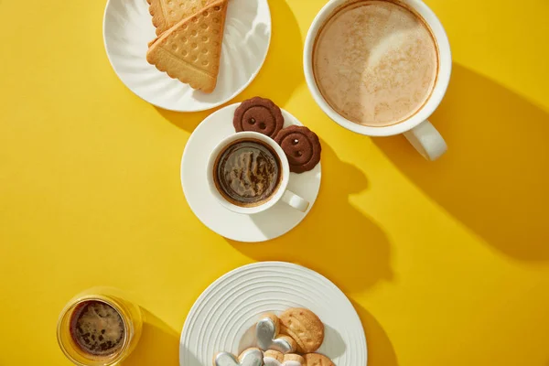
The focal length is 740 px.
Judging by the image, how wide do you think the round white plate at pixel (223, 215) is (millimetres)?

Approximately 118 millimeters.

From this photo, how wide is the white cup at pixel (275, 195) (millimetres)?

Approximately 65 millimeters.

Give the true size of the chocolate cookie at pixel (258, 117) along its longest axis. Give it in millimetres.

Approximately 41 millimeters.

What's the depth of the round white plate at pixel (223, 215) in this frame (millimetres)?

Approximately 632 millimeters.

